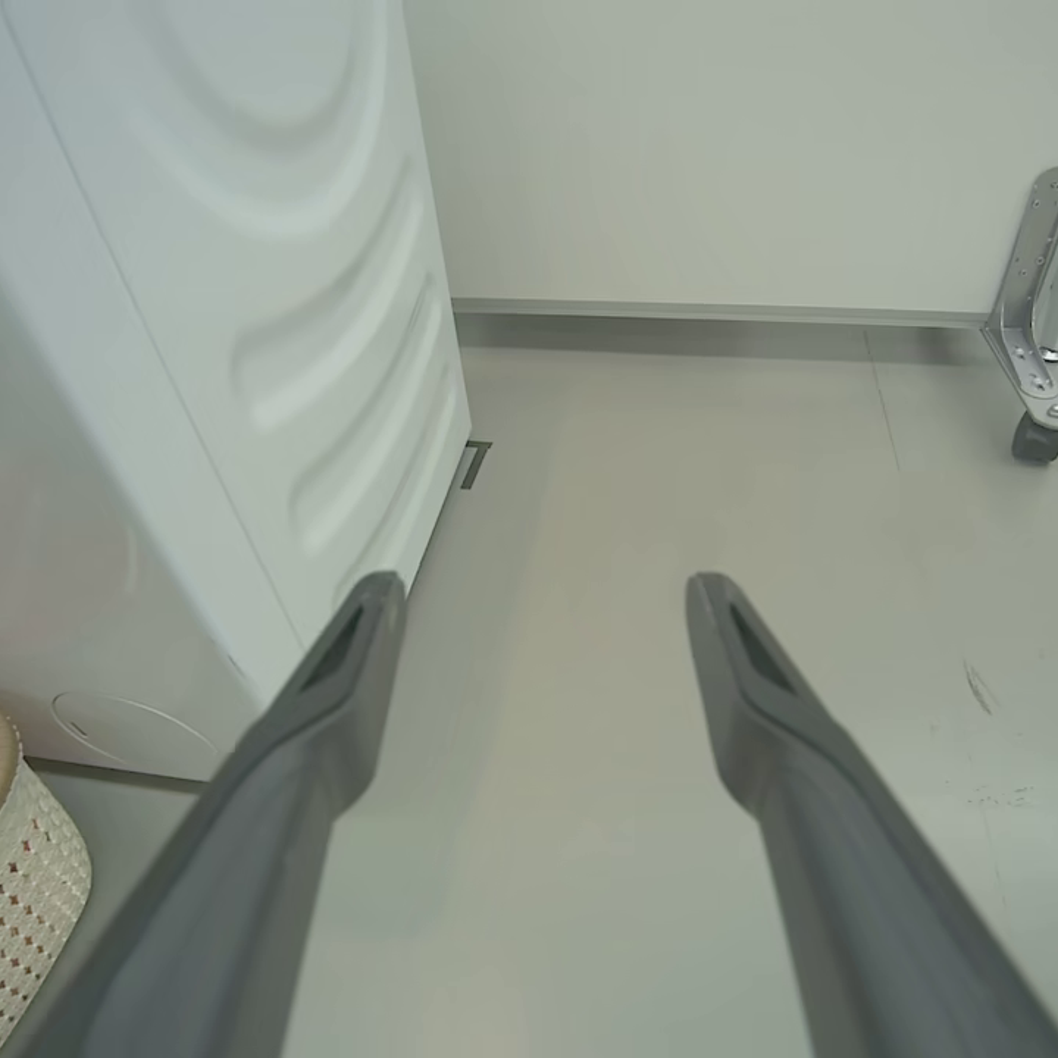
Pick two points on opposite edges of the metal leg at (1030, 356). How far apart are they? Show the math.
Physical size ≈ 28.1 cm
Endpoints: (1029, 196), (1032, 460)
Apparent size = sqrt((1032 - 1029)^2 + (460 - 196)^2) = 264 px
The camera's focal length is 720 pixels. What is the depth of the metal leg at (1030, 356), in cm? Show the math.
Depth = focal length * physical size / apparent size = 720 * 28.1 / 264 = 76.6 cm
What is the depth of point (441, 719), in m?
0.612
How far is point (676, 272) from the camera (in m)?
0.869
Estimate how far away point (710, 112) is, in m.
0.742
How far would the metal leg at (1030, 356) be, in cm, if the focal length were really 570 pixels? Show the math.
Depth = focal length * physical size / apparent size = 570 * 28.1 / 264 = 60.7 cm
